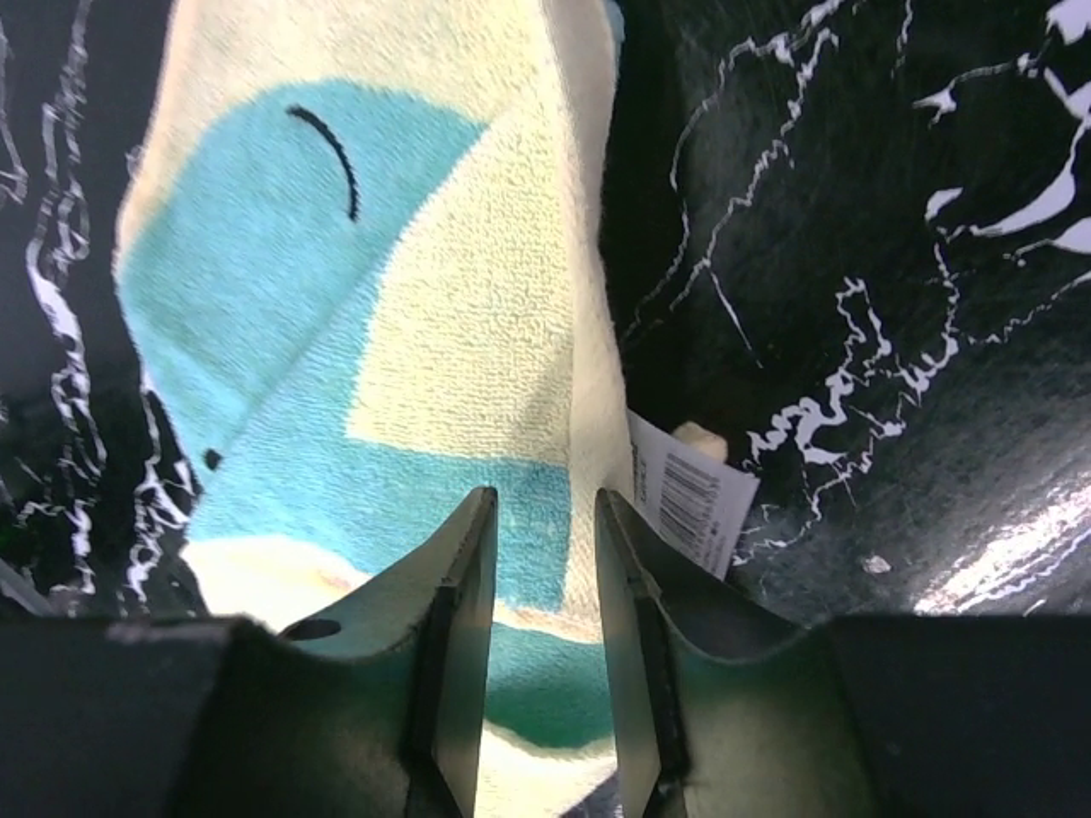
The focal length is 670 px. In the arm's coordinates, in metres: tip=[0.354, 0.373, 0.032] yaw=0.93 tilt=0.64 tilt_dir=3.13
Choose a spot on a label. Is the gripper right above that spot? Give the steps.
Label: at (694, 498)
Going straight down, the gripper lands at: (555, 491)
Error right in the image ≈ 0.029 m
Error up in the image ≈ -0.001 m
Image right, in the arm's axes = (cos(yaw), sin(yaw)) = (cos(0.93), sin(0.93)) = (0.598, 0.802)
Image up, in the arm's axes = (-sin(yaw), cos(yaw)) = (-0.802, 0.598)
Move = error right · image right + error up · image up = 0.029 · (0.598, 0.802) + (-0.001) · (-0.802, 0.598) = (0.018, 0.023) m
New position = tip + move = (0.354, 0.373) + (0.018, 0.023) = (0.372, 0.396) m
Distance to move = √(0.018² + 0.023²) = 0.029 m
Lined up (within 0.02 m)? 0.029 ≥ 0.02, so no
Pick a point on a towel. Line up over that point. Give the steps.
Towel: at (362, 293)
Going straight down, the gripper lands at: (555, 491)
Error right in the image ≈ -0.049 m
Error up in the image ≈ 0.042 m
Image right, in the arm's axes = (cos(yaw), sin(yaw)) = (cos(0.93), sin(0.93)) = (0.598, 0.802)
Image up, in the arm's axes = (-sin(yaw), cos(yaw)) = (-0.802, 0.598)
Move = error right · image right + error up · image up = -0.049 · (0.598, 0.802) + 0.042 · (-0.802, 0.598) = (-0.063, -0.014) m
New position = tip + move = (0.354, 0.373) + (-0.063, -0.014) = (0.291, 0.359) m
Distance to move = √((-0.063)² + (-0.014)²) = 0.065 m
Lined up to begin with (within 0.02 m)? 0.065 ≥ 0.02, so no
